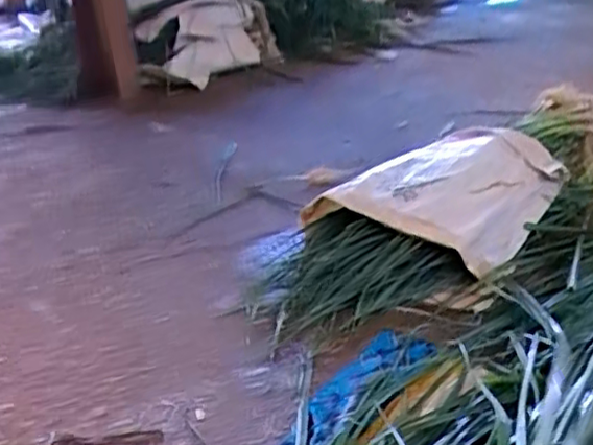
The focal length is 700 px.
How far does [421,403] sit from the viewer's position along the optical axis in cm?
104.6

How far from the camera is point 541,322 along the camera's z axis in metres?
1.156

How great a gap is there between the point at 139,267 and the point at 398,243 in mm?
575

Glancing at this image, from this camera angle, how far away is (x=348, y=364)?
3.846ft

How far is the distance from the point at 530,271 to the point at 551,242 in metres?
0.113

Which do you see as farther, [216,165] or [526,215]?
[216,165]

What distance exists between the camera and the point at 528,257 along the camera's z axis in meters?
1.404

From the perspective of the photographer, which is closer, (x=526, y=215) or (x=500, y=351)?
(x=500, y=351)

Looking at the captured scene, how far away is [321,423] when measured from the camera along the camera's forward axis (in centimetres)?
102.8

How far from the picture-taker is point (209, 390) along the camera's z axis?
1.126 meters

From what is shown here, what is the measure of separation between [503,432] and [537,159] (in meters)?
0.830

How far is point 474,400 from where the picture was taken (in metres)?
1.018

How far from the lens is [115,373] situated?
119.2cm

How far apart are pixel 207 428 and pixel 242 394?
8.7 centimetres

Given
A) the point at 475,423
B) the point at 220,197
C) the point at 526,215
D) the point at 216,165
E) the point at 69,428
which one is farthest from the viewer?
the point at 216,165

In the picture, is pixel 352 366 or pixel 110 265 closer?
pixel 352 366

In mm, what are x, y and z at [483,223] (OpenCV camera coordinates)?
(369, 1, 1385)

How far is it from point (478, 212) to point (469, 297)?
18.5cm

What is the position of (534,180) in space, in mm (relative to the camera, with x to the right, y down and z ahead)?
(508, -90, 1504)

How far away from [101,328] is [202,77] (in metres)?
1.724

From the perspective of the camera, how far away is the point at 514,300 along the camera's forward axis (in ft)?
4.178

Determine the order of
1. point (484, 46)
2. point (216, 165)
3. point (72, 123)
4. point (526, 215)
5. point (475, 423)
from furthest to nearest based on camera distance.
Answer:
point (484, 46) → point (72, 123) → point (216, 165) → point (526, 215) → point (475, 423)

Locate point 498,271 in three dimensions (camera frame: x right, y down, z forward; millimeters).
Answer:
(391, 94, 1359)
